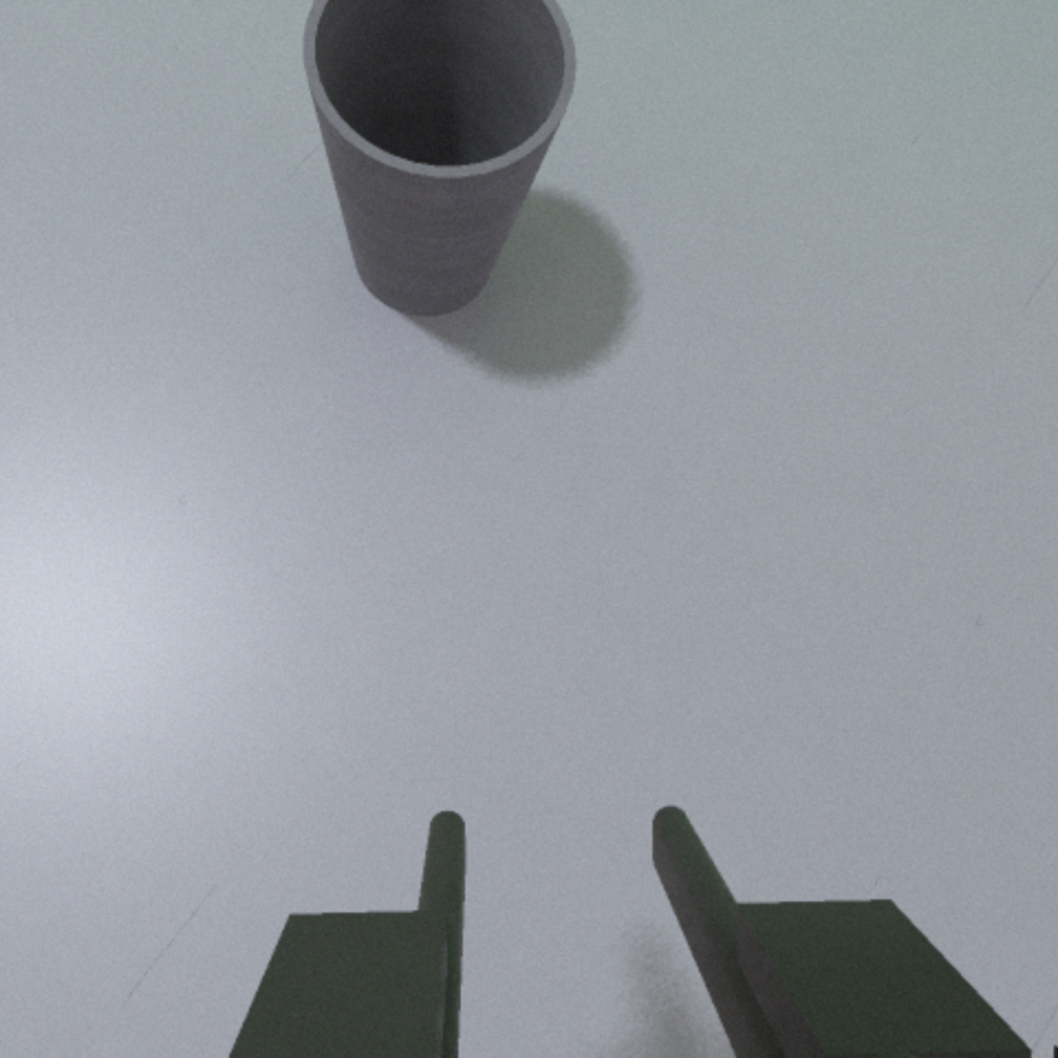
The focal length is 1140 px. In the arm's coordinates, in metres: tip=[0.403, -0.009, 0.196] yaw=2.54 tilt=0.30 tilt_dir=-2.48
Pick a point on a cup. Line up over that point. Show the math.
Cup: at (435, 113)
Where the gripper would land: (458, 816)
Offset right in the image ≈ -0.009 m
Offset up in the image ≈ 0.217 m
Image right, in the arm's axes = (cos(yaw), sin(yaw)) = (cos(2.54), sin(2.54)) = (-0.824, 0.566)
Image up, in the arm's axes = (-sin(yaw), cos(yaw)) = (-0.566, -0.824)
Move = offset right × image right + offset up × image up = -0.009 × (-0.824, 0.566) + 0.217 × (-0.566, -0.824) = (-0.115, -0.184) m
Target = tip + move = (0.403, -0.009) + (-0.115, -0.184) = (0.288, -0.193) m
Length of the move = √((-0.115)² + (-0.184)²) = 0.217 m
Lined up before moving (within 0.02 m)? 0.217 ≥ 0.02, so no
